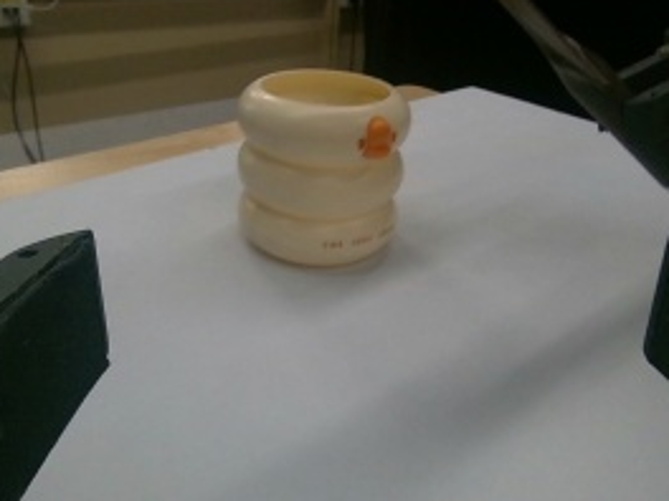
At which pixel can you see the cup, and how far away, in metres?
[323,168], 0.302 metres

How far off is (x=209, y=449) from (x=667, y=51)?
288mm

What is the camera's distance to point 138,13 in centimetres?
151.0

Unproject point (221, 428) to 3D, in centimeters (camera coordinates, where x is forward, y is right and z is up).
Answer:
(23.5, -4.9, -7.7)

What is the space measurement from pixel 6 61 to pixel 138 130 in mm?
667

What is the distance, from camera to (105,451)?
22.0 cm

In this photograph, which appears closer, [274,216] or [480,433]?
[480,433]

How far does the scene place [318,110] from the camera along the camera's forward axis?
0.290 meters

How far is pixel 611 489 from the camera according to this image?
0.735 feet

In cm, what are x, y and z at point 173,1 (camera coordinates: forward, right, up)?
(155.7, -46.7, 72.3)

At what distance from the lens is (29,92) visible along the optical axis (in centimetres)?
141.9

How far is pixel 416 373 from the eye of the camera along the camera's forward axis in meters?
0.273

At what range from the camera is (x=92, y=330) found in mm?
85

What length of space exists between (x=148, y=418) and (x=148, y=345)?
1.88 inches

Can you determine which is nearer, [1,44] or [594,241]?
[594,241]

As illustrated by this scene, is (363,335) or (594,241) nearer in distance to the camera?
(363,335)

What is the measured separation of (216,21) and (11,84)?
620 millimetres

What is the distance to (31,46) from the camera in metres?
1.373
